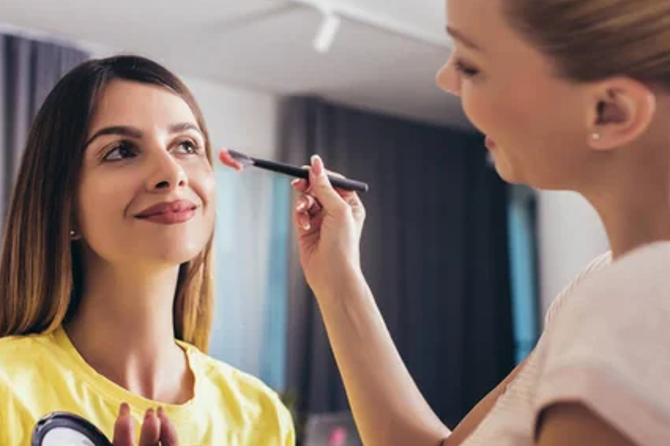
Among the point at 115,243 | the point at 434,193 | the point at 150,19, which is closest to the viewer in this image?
the point at 115,243

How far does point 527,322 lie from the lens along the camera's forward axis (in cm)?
479

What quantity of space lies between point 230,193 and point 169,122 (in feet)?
8.61

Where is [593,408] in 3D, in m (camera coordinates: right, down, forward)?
(0.15, 0.11, 0.50)

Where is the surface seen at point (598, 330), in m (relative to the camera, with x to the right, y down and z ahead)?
(0.16, 0.07, 0.53)

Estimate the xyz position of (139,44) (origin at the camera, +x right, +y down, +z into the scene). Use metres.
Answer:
(-0.79, -0.72, 3.30)

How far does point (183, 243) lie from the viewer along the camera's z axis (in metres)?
1.10

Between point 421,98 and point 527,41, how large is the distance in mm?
3616

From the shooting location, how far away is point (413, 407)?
0.93 meters

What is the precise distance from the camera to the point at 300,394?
3.86 m

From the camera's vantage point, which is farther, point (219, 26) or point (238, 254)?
point (238, 254)

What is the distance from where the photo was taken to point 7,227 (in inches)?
43.9

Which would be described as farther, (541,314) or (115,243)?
(541,314)

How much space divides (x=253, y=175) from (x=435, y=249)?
1.20m

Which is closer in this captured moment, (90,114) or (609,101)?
(609,101)

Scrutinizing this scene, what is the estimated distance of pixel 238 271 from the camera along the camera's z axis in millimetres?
3750

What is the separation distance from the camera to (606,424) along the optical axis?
502 mm

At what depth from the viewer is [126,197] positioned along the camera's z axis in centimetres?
109

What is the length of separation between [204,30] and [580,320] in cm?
285

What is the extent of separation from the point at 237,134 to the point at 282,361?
42.7 inches

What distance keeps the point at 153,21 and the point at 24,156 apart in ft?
6.80

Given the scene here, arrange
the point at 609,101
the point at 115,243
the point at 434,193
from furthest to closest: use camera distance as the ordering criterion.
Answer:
the point at 434,193 → the point at 115,243 → the point at 609,101

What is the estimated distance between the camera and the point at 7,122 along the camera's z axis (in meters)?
3.08
